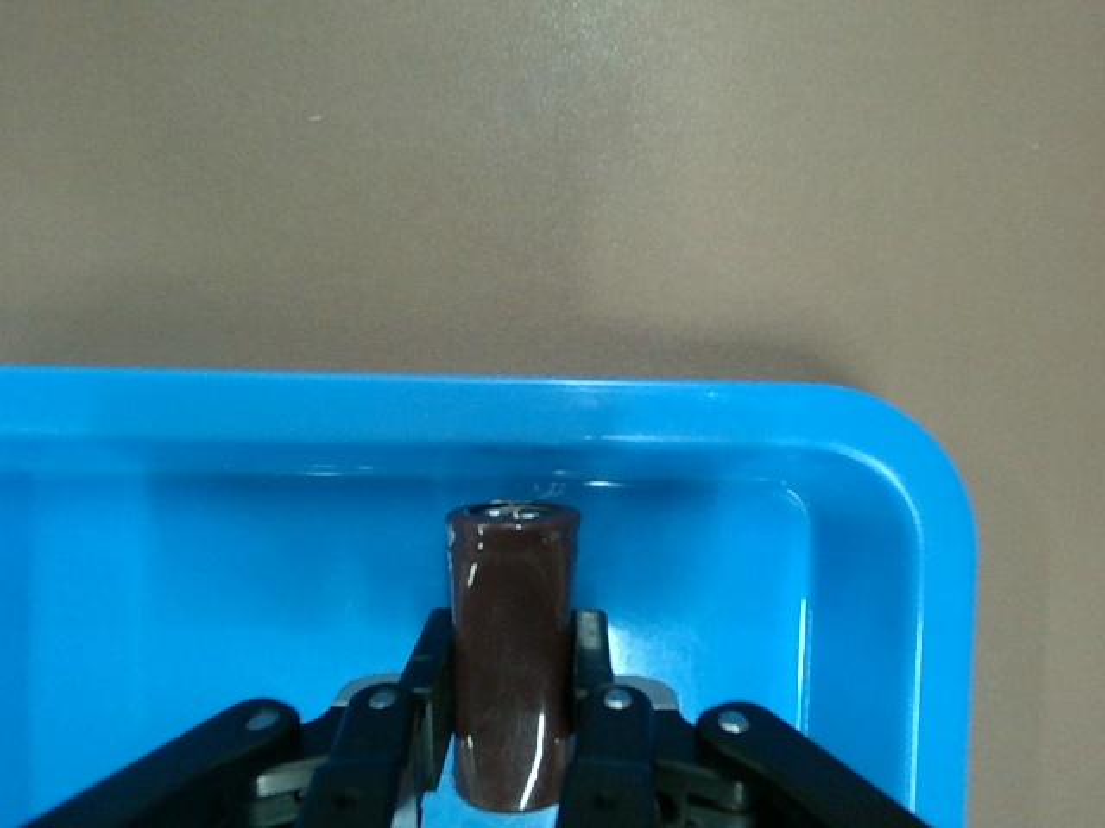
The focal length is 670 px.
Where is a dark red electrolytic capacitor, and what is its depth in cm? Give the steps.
Pixel: (511, 551)
Opposite edges: (456, 657), (570, 657)
Apparent size = 570 - 456 = 114 px
Real size ~ 2.4 cm
Depth = focal length * real size / apparent size = 670 * 2.4 / 114 = 14.1 cm
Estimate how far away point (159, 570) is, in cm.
15.9
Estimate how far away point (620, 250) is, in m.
0.165
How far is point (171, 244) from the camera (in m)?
0.158
